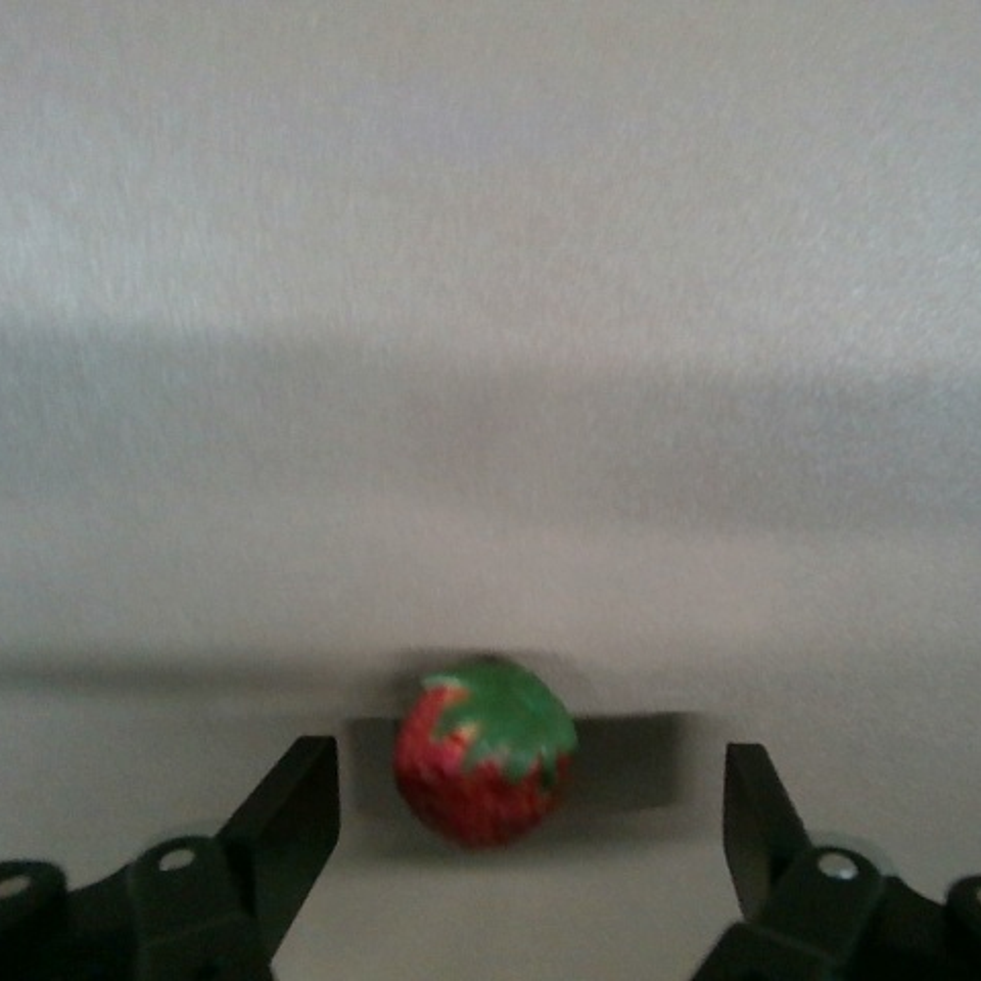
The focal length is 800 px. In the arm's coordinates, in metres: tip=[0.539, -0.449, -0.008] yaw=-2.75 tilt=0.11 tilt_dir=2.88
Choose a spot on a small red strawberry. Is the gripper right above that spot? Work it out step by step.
Small red strawberry: at (485, 740)
Where the gripper would land: (531, 798)
Error right in the picture ≈ -0.007 m
Error up in the picture ≈ 0.025 m
Picture right, in the arm's axes = (cos(yaw), sin(yaw)) = (cos(-2.75), sin(-2.75)) = (-0.924, -0.382)
Picture up, in the arm's axes = (-sin(yaw), cos(yaw)) = (0.382, -0.924)
Move = error right × picture right + error up × picture up = -0.007 × (-0.924, -0.382) + 0.025 × (0.382, -0.924) = (0.016, -0.020) m
Target = tip + move = (0.539, -0.449) + (0.016, -0.020) = (0.555, -0.469) m
Distance to move = √(0.016² + (-0.020)²) = 0.026 m
Lined up (within 0.02 m)? 0.026 ≥ 0.02, so no
